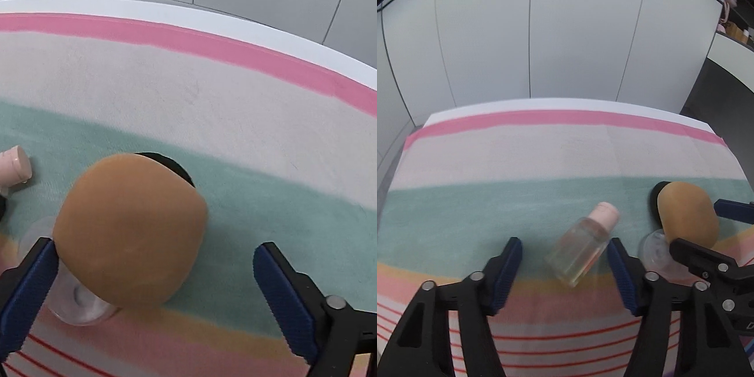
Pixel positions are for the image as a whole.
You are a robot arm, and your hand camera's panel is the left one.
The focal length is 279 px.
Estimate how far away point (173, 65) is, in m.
0.184
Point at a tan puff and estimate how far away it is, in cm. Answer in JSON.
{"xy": [130, 228], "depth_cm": 10.0}
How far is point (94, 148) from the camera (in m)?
0.156
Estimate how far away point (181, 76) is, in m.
0.179
